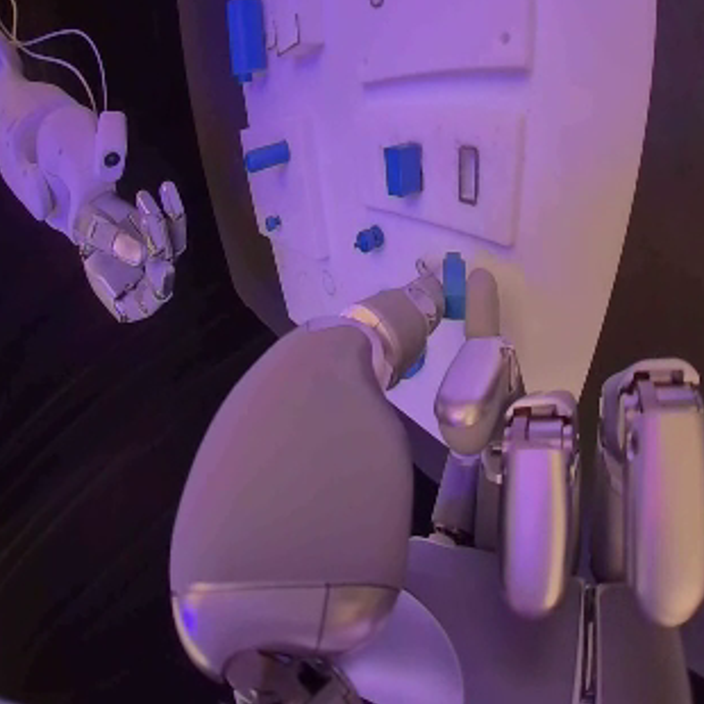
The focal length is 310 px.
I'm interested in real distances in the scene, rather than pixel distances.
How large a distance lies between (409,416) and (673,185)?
0.829 feet

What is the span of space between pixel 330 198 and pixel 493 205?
15.6cm

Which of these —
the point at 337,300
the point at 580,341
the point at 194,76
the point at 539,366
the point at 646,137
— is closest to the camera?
the point at 646,137

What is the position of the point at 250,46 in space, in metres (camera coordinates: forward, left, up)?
(0.229, 0.104, 0.219)

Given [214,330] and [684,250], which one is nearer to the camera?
[684,250]

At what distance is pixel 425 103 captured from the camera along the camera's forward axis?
143 mm

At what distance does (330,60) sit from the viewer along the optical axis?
18.6 cm

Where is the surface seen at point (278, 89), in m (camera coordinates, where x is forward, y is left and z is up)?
(0.252, 0.078, 0.193)

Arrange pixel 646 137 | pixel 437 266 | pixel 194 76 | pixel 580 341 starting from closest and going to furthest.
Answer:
pixel 646 137, pixel 580 341, pixel 437 266, pixel 194 76

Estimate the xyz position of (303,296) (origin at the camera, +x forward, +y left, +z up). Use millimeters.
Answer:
(389, 62, 56)

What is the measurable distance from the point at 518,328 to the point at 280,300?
39.4 cm

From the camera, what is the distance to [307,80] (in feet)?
0.70

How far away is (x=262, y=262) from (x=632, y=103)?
48.8 centimetres

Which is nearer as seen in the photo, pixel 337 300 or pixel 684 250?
pixel 684 250

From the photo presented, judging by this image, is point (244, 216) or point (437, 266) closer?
point (437, 266)

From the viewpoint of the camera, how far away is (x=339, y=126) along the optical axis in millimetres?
206

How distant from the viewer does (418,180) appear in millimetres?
158

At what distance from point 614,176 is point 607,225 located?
0.059 feet

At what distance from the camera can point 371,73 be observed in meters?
0.16

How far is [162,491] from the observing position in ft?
2.43

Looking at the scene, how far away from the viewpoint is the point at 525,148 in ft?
0.37

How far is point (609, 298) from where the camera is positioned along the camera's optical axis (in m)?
0.11

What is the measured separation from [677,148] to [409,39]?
0.427ft
